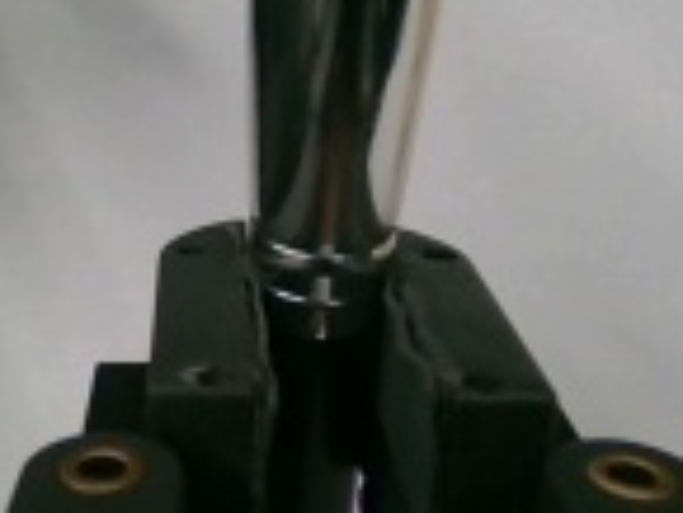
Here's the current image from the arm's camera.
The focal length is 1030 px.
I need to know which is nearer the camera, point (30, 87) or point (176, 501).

Point (176, 501) is nearer the lens.

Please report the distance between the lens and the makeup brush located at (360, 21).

Roughly 80 millimetres from the viewpoint.

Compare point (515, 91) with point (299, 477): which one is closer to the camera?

Looks like point (299, 477).

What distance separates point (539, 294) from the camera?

Close to 231 millimetres.

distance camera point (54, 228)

Around 256 millimetres.

